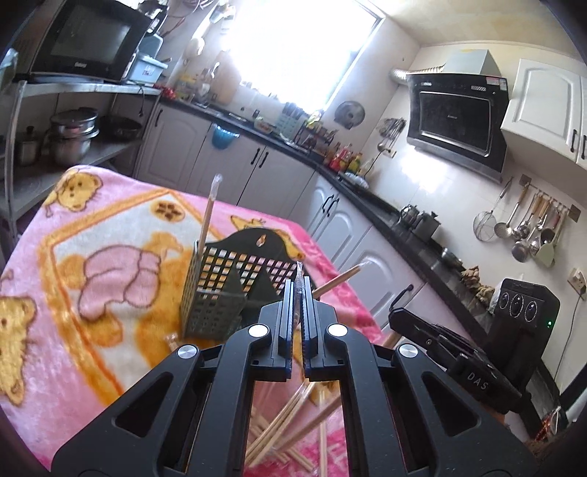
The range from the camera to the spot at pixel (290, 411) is 23.3 centimetres.
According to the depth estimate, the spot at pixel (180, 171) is 139.6 centimetres from the camera.
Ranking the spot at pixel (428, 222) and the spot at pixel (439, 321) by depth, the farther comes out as the spot at pixel (428, 222).
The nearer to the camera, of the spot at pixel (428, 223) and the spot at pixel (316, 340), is the spot at pixel (316, 340).
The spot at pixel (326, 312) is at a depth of 9.3 centimetres.
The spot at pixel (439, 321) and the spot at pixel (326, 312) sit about 64.9 centimetres from each other.
